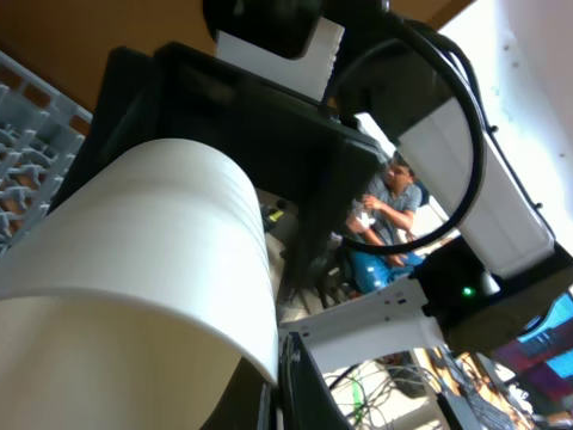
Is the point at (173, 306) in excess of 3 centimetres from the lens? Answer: yes
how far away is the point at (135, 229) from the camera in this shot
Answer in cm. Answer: 7.3 centimetres
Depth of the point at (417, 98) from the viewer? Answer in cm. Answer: 23.4 centimetres
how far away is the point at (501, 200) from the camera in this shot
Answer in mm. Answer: 296 millimetres
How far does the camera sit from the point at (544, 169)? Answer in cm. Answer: 286.3 centimetres
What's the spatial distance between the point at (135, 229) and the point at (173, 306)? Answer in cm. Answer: 2.0 centimetres
